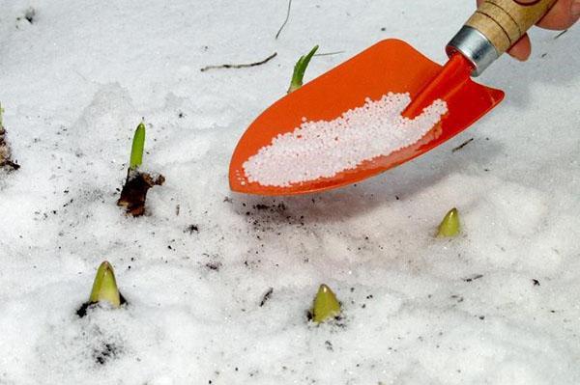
Give an estimate of the overall length of the fertilizer pellet pile.
A: 11 cm
B: 24 cm
Answer:
A
how long is the twig located at (239, 66)
A: 5 cm
B: 3 cm
Answer:
A
What's the z-distance of the metal ferrule from the camera?
A: 63 cm
B: 97 cm
Answer:
A
